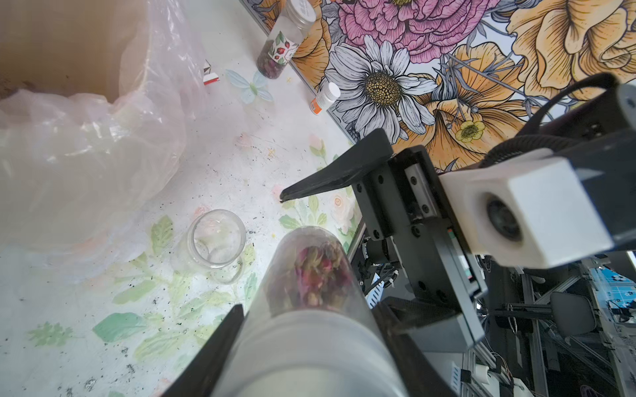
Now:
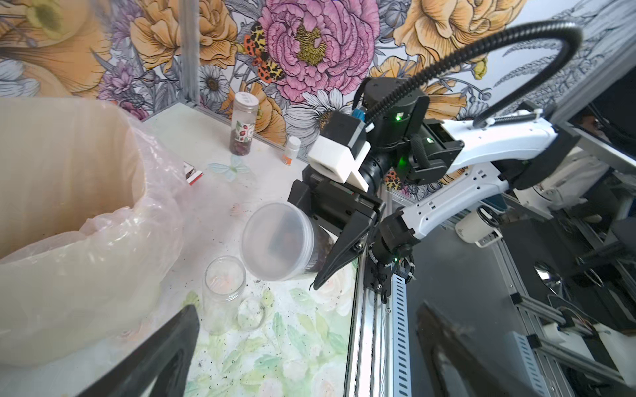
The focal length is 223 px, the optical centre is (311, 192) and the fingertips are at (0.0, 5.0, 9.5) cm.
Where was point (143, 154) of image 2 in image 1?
[153, 14]
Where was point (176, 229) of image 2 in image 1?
[174, 158]
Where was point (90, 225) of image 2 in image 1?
[22, 105]
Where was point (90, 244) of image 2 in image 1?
[15, 147]
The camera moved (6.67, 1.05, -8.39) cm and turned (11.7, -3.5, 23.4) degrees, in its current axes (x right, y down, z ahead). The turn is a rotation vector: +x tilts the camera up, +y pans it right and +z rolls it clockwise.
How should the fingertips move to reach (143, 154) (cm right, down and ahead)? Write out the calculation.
In image 1: (153, 14)
Lens distortion: small, but non-square pixels can throw off triangulation
Estimated depth ≈ 25.5 cm
Right of the camera ≈ -19.2 cm
Down from the camera ≈ -4.1 cm
From the fingertips = (right, down, depth) − fingertips = (-19.2, -4.1, 25.5) − (0.0, 5.0, 9.5) = (-19.2, -9.1, 16.0) cm
Between the fingers? no
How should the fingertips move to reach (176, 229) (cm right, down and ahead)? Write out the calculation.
In image 1: (174, 158)
Lens distortion: small, but non-square pixels can throw off triangulation
Estimated depth ≈ 25.7 cm
Right of the camera ≈ -15.5 cm
Down from the camera ≈ 4.1 cm
From the fingertips = (right, down, depth) − fingertips = (-15.5, 4.1, 25.7) − (0.0, 5.0, 9.5) = (-15.5, -0.9, 16.2) cm
Between the fingers? no
